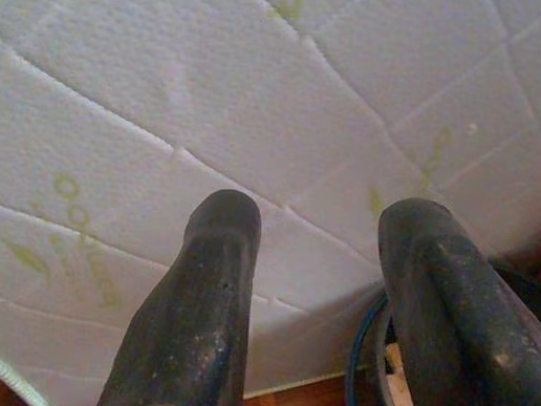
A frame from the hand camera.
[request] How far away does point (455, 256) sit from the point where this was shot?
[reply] It's roughly 2.7 inches from the lens.
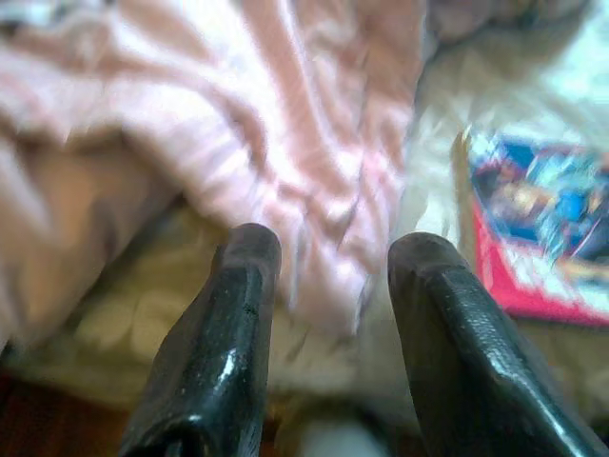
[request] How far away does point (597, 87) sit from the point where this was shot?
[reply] It's roughly 14.5 inches from the lens.
